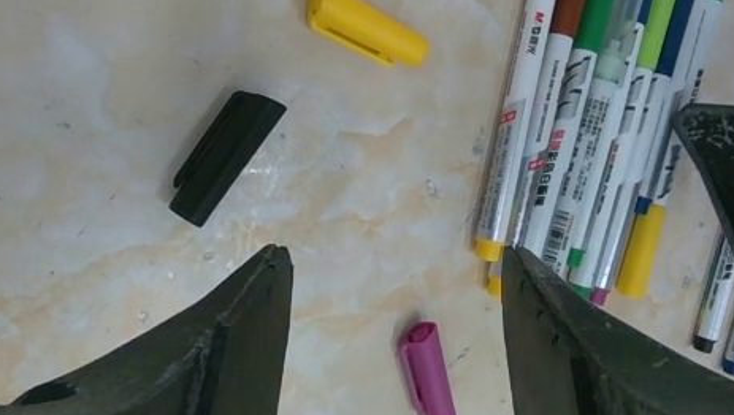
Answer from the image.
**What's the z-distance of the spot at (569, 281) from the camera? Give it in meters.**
0.281 meters

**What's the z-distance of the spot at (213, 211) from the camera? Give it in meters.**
0.202 meters

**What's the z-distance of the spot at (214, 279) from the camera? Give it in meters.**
0.206 meters

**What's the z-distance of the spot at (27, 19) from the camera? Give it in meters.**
0.168 meters

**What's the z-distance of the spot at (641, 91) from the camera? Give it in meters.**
0.272 meters

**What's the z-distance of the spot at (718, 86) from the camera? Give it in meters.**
0.314 meters

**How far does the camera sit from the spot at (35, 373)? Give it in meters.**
0.187 meters

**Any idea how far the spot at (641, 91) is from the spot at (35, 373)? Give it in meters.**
0.236 meters

